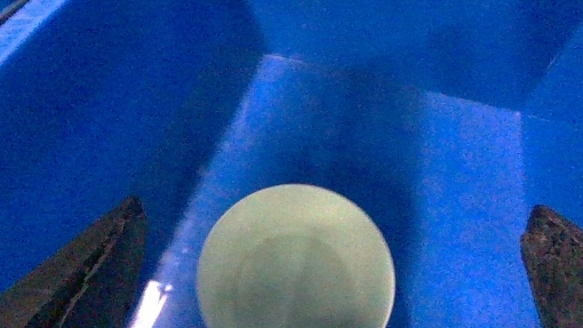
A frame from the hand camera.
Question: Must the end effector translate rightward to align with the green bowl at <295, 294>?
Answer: no

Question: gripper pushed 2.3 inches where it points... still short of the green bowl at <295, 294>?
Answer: yes

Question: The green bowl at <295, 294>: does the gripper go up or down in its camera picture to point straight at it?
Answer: down

